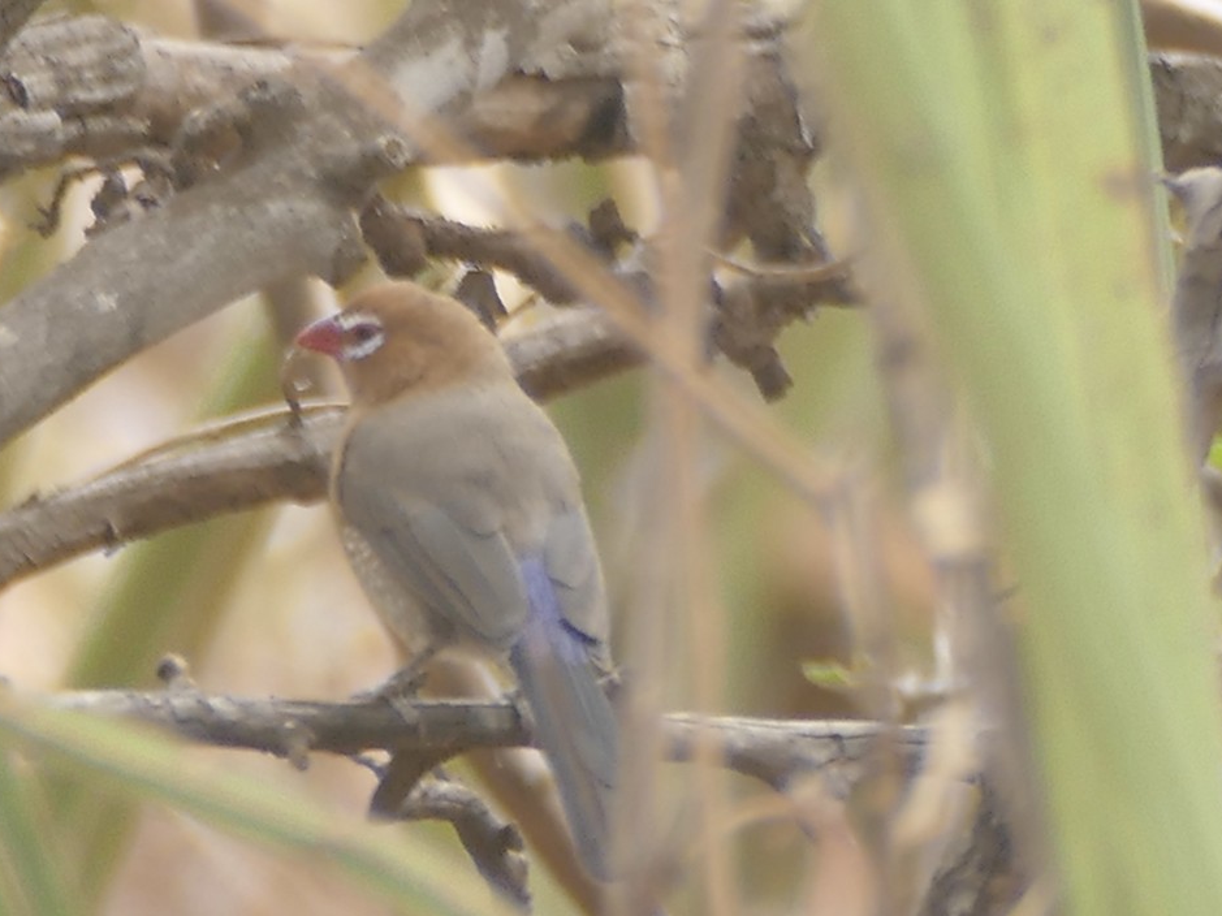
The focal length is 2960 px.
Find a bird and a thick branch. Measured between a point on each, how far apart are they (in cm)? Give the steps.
Bird: at (474, 525), depth ≈ 55.9 cm
Thick branch: at (273, 458), depth ≈ 52.2 cm
Gap across the image ≈ 3.7 cm
Depth gap = 55.9 - 52.2 = 3.7 cm
Distance = √(gap across the image² + depth gap²) = √(3.7² + 3.7²) = 5.2 cm
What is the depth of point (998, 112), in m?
0.261
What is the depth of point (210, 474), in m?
0.498
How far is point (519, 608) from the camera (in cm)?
53.3
